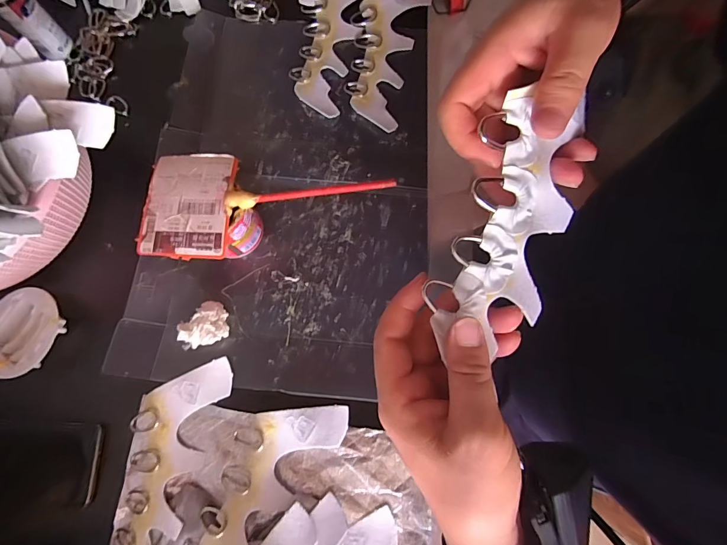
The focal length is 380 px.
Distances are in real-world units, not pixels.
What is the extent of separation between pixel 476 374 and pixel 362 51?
0.432 meters

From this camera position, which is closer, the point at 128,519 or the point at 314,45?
the point at 128,519

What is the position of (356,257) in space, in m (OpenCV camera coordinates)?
(-0.008, -0.016, 0.410)

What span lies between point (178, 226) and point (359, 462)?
0.911 feet

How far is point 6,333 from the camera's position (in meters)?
0.386

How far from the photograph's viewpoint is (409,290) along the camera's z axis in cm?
20.9

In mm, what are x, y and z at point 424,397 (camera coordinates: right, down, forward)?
(31, 63, 194)

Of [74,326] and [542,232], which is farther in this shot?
[74,326]

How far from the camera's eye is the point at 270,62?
0.464 m

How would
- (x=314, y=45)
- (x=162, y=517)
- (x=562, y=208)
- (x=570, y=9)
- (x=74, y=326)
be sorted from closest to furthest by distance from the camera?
(x=570, y=9) < (x=562, y=208) < (x=162, y=517) < (x=74, y=326) < (x=314, y=45)

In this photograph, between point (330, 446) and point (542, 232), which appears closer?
point (542, 232)

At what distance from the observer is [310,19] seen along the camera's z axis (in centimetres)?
47.6

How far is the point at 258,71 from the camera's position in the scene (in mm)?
461

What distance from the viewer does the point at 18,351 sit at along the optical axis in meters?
0.380

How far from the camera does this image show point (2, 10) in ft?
1.330

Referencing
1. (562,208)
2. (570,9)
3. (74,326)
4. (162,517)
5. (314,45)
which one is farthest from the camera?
(314,45)

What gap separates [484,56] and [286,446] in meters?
0.348

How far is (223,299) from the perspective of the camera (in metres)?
0.403

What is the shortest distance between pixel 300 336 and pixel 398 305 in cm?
20.9

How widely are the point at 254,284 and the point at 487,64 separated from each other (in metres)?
0.302

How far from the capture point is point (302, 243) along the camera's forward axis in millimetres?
415

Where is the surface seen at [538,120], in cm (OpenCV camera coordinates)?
(8.4, -7.4, 18.5)

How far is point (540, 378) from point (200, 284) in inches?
13.68
